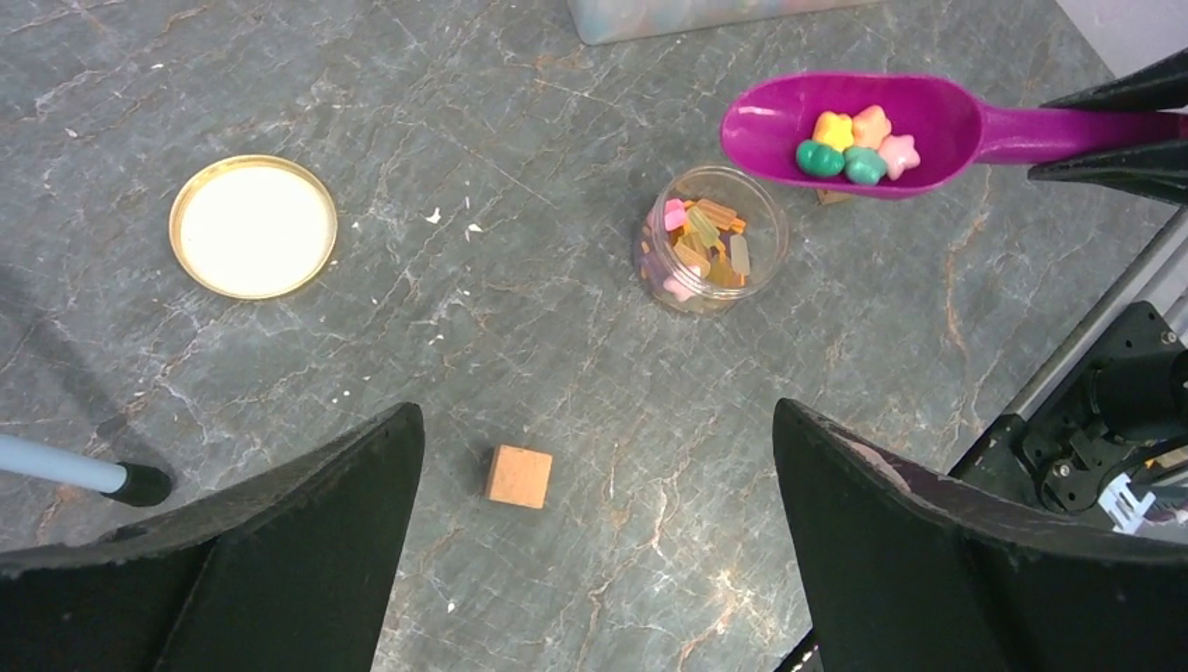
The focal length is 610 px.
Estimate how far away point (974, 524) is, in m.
0.073
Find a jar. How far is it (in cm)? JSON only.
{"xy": [682, 286], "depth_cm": 36.9}
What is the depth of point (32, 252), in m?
0.317
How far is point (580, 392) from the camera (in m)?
0.376
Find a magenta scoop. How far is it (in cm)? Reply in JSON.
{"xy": [967, 132], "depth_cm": 28.9}
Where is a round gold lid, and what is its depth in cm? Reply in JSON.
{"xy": [254, 220], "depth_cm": 34.5}
